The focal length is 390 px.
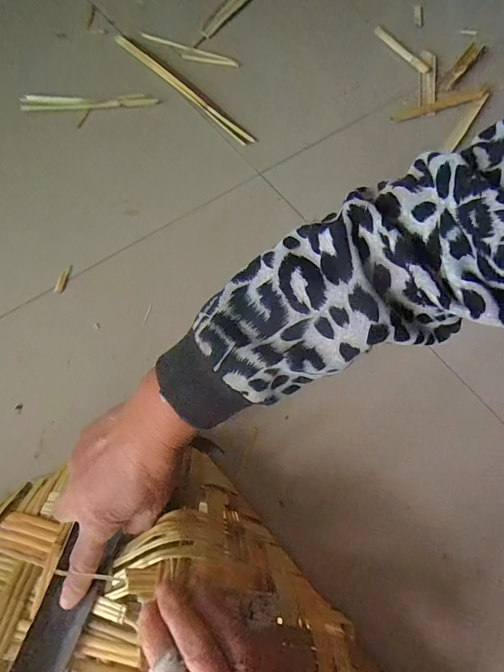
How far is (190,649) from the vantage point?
0.780 ft

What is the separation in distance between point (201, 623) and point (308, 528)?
0.14 meters

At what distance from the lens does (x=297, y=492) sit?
14.79 inches

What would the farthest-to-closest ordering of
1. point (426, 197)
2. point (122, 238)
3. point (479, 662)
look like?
point (122, 238), point (479, 662), point (426, 197)

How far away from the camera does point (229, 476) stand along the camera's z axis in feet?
1.21

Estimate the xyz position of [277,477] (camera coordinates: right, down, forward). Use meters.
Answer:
(0.025, 0.137, 0.379)

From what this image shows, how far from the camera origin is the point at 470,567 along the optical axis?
0.36 m

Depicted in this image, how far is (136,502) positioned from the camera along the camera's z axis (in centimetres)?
27.0

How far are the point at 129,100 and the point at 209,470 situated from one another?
0.54 metres

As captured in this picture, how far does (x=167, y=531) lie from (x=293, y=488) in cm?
13.0

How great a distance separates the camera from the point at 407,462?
38.9 centimetres

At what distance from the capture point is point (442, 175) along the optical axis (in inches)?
7.78

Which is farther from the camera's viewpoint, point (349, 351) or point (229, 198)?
point (229, 198)

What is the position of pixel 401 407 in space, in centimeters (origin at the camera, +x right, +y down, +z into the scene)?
(15.4, 7.4, 40.5)

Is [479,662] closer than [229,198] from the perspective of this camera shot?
Yes

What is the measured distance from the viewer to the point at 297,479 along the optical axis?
1.250 ft

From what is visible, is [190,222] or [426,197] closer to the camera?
[426,197]

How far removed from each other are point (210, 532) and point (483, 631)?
0.26 meters

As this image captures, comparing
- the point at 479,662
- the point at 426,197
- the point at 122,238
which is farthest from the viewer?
the point at 122,238

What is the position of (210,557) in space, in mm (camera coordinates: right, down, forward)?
(-32, 170, 301)

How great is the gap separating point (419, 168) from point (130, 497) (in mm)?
279

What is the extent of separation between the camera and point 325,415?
405 mm

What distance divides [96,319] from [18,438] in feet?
0.47
